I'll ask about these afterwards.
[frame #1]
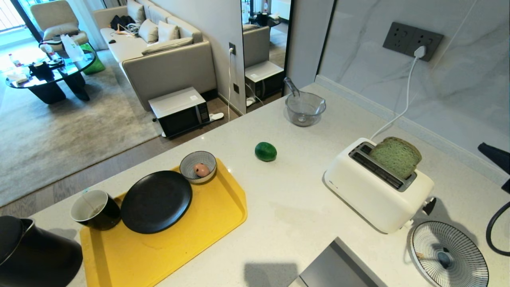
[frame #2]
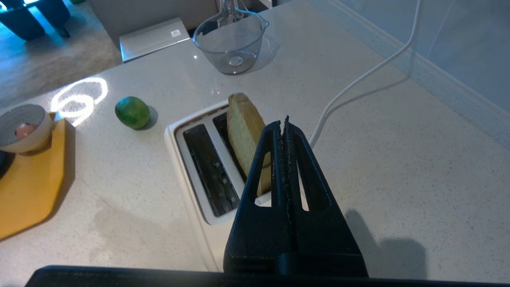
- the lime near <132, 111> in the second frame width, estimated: 7.5 cm.
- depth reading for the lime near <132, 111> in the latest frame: 52.8 cm.
